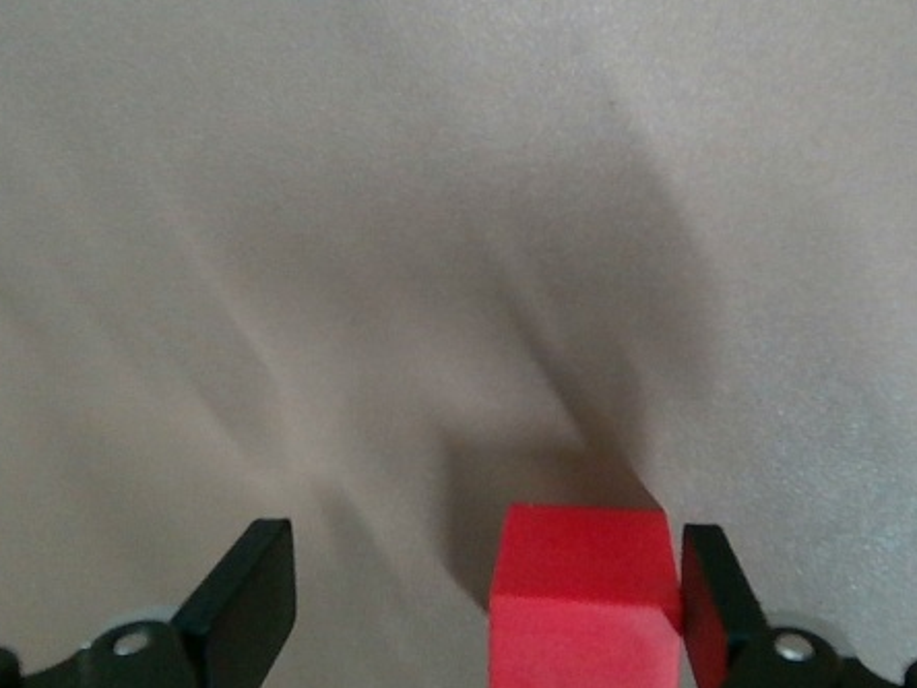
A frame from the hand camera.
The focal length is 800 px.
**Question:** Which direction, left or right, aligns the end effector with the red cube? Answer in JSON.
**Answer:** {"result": "right"}

